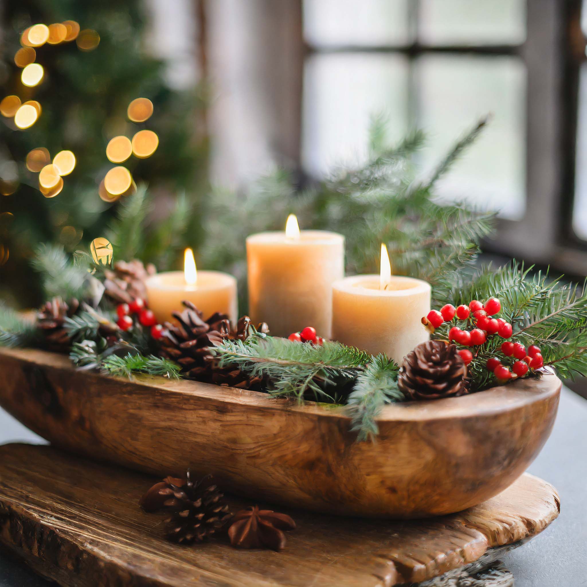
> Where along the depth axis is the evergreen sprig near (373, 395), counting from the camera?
58.5 centimeters.
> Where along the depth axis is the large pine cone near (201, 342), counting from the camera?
68.5 centimeters.
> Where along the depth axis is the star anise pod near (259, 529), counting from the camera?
60.5 centimeters.
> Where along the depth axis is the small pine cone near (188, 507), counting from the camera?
61.9 centimeters.
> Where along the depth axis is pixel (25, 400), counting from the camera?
72.4 centimeters.
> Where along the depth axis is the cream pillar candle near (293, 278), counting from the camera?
74.0 centimeters.
